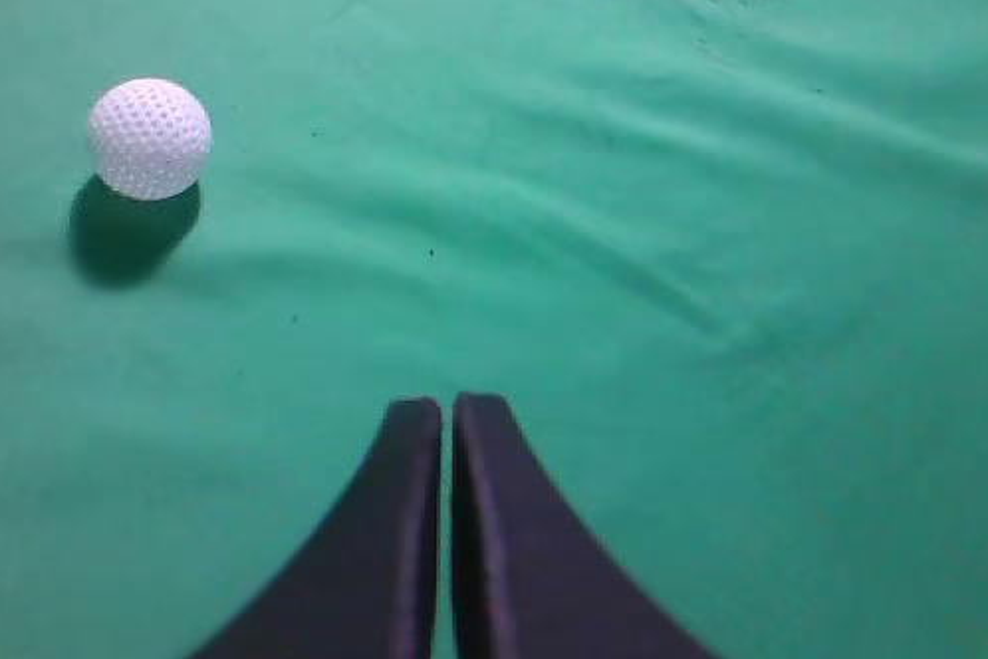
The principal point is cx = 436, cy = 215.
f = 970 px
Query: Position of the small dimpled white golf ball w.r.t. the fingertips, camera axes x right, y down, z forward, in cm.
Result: [-9.3, -5.9, 18.7]
